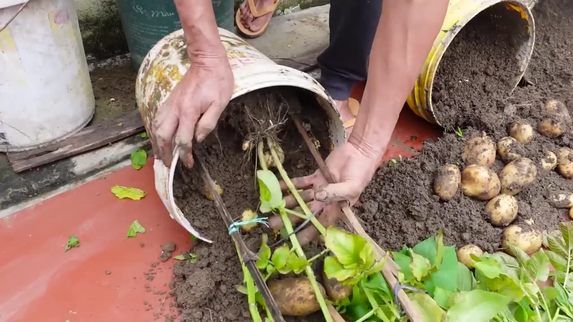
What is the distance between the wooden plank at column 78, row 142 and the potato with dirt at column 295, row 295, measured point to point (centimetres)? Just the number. 52.9
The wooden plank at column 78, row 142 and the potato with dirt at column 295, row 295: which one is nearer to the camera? potato with dirt
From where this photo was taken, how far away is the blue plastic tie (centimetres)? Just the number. 89.4
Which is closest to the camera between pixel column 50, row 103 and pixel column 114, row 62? pixel column 50, row 103
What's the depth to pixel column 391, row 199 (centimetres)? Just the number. 109.7
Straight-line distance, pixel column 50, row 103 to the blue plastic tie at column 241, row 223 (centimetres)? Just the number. 47.3
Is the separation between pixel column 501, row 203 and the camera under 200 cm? Yes.
